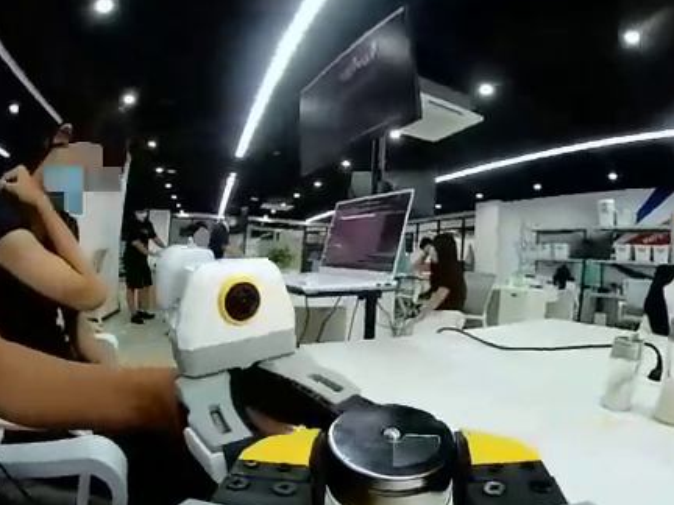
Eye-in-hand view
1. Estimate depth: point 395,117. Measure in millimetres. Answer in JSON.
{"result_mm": 714}
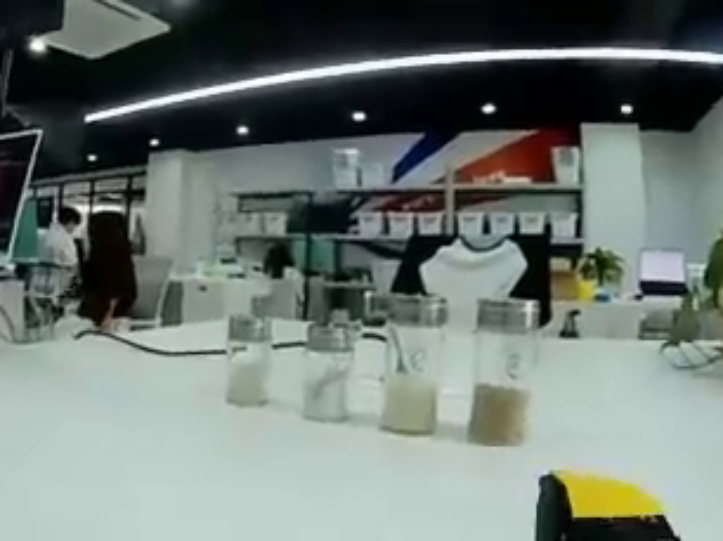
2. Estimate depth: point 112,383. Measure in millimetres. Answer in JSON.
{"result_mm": 501}
